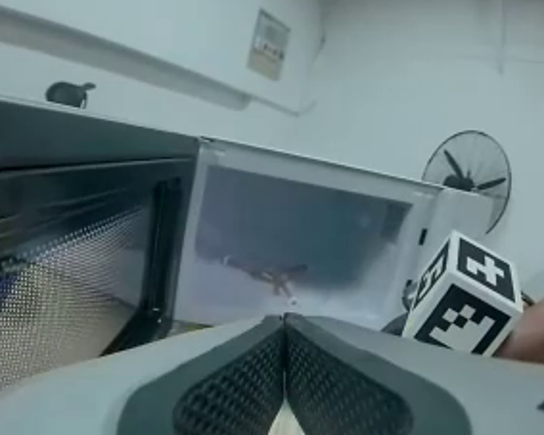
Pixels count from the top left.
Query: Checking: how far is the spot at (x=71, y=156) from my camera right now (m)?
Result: 0.102 meters
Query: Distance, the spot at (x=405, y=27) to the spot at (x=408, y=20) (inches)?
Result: 3.3 inches
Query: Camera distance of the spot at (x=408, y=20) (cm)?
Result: 208.1 centimeters
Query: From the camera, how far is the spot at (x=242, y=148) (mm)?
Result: 317 millimeters
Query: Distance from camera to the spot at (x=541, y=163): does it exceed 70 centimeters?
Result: yes
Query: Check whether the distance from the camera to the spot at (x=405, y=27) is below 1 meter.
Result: no
